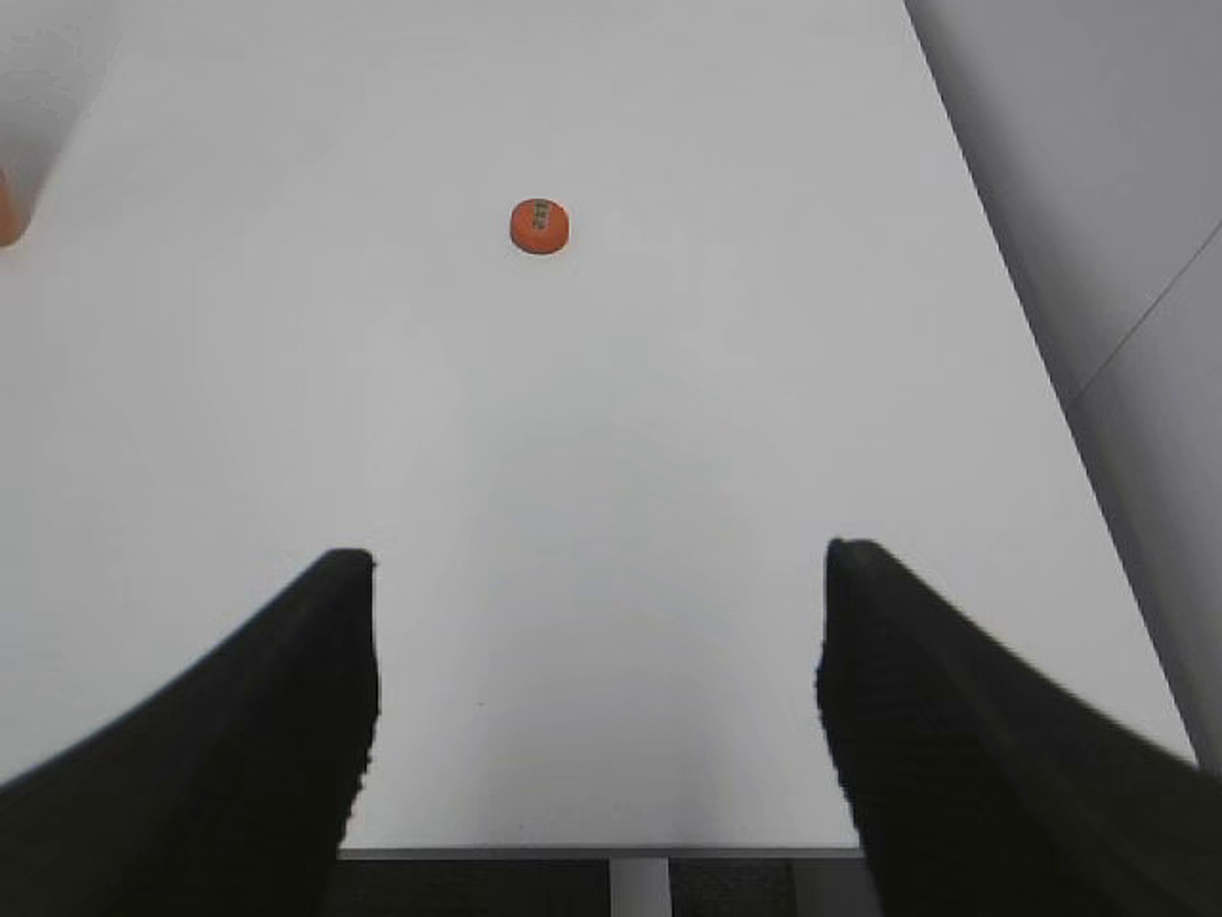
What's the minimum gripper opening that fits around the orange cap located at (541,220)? 0.028 meters
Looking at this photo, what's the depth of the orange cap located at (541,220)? 0.452 meters
